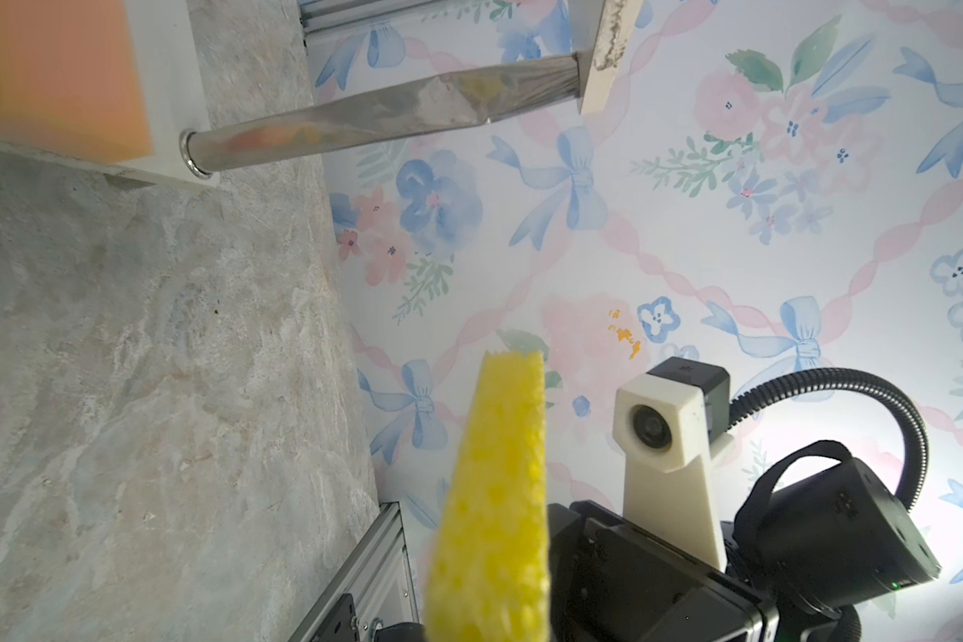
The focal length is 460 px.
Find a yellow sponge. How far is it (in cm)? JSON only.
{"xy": [471, 577], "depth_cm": 6.3}
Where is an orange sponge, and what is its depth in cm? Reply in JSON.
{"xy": [39, 23], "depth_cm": 20.1}
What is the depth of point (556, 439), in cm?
73.7
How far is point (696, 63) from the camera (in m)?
0.66
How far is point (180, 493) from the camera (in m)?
0.36
